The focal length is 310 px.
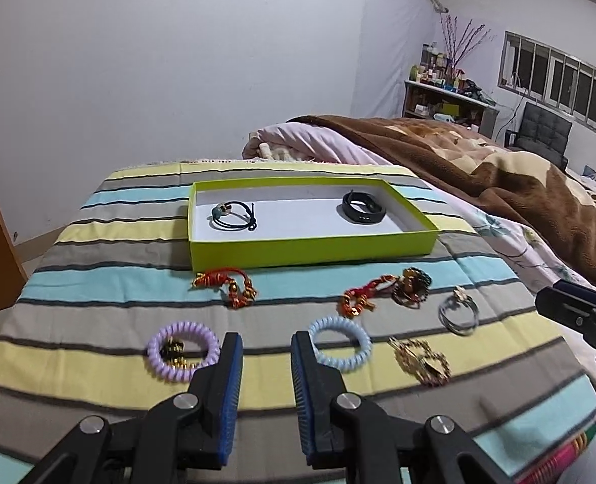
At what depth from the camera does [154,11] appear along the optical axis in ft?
2.985

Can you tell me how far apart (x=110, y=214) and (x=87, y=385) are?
0.857ft

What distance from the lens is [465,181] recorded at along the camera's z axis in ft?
2.395

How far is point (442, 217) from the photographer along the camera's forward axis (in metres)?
0.440

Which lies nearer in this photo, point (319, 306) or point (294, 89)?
point (319, 306)

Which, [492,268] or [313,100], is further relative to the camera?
[313,100]

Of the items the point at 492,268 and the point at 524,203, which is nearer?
the point at 492,268

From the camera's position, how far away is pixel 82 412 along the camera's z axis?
147 mm

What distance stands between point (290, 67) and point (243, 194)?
138.7cm

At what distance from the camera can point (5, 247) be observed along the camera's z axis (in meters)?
0.660

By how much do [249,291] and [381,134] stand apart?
748 mm

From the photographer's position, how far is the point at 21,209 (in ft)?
2.970

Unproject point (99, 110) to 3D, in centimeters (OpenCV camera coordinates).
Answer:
(-77.6, -54.6, 98.1)

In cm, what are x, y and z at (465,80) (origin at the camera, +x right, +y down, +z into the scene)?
(145.5, -137.8, 210.2)

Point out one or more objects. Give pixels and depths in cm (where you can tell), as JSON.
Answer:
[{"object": "bead bracelet", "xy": [411, 287]}, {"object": "silver bangle", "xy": [459, 312]}, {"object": "black cord bracelet", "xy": [231, 215]}, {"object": "black wristband", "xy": [362, 207]}, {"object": "gold brooch", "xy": [420, 360], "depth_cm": 22.5}, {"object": "brown blanket", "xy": [521, 177], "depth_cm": 68.0}]

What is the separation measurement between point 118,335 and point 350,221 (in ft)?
0.982

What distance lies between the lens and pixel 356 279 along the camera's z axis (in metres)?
0.305

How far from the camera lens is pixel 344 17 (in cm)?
153.2
